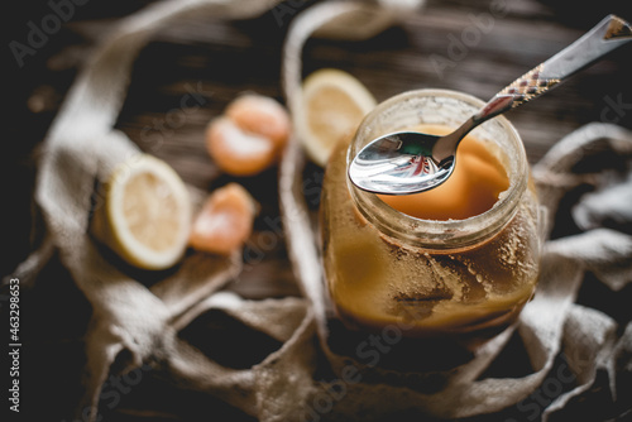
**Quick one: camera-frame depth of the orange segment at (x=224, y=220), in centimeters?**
38.2 centimeters

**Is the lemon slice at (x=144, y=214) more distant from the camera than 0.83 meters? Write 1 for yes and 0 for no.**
0

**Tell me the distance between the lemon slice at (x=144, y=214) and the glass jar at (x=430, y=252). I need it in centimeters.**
16.7 centimeters

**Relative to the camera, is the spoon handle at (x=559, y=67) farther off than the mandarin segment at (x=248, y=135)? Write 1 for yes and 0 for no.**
0

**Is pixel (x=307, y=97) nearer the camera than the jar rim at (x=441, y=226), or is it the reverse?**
the jar rim at (x=441, y=226)

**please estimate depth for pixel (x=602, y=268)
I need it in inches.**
14.4 inches

